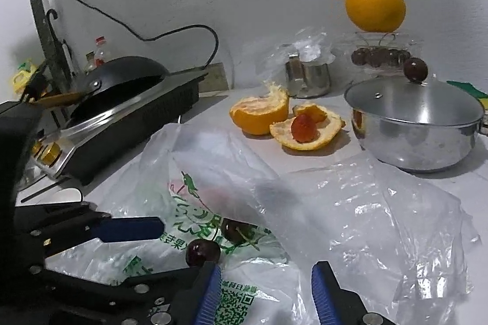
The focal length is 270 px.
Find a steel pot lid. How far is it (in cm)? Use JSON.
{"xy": [434, 103], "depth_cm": 23.7}
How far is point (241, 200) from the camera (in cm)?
19.2
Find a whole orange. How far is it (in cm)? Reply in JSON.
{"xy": [375, 5], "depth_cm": 29.0}
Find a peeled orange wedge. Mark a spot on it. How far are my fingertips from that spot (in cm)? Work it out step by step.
Where the fingertips would meet: at (268, 271), depth: about 12.9 cm
Peeled orange wedge: at (253, 115), depth: about 35.2 cm
Forward = object depth - fingertip depth = 35.2 - 12.9 = 22.3 cm
Right of the fingertips: about -1.8 cm
Down from the fingertips: about -14.7 cm
Distance = sqrt(forward^2 + right^2 + down^2) = sqrt(22.3^2 + (-1.8)^2 + (-14.7)^2) = 26.8 cm
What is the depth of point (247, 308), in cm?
17.9
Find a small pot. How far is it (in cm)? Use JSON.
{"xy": [421, 128], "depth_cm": 21.2}
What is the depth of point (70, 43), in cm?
80.8
